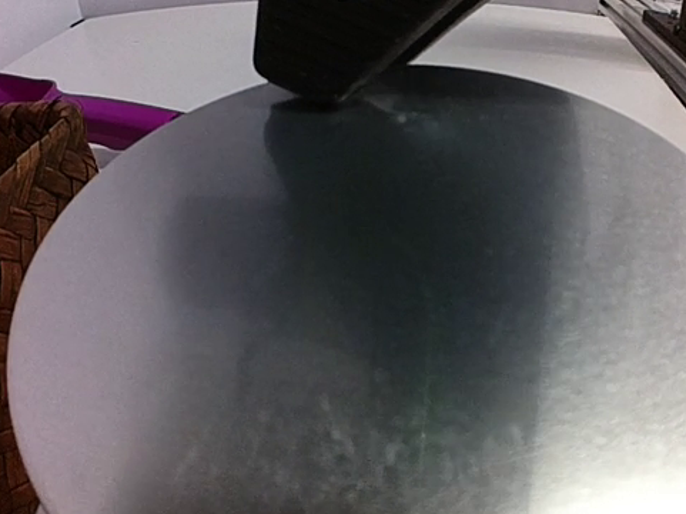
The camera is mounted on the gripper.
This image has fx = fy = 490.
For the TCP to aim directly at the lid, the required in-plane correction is 0 cm to the right and 5 cm up.
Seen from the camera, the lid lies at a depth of 5 cm.
